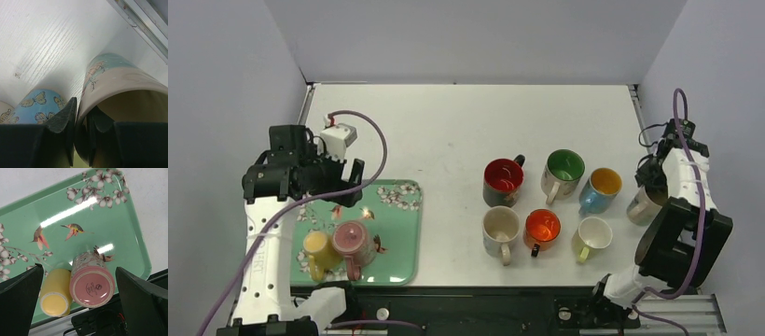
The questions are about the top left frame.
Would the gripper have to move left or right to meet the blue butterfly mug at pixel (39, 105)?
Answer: left
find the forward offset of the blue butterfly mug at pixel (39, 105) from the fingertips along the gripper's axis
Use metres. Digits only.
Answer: 0.021
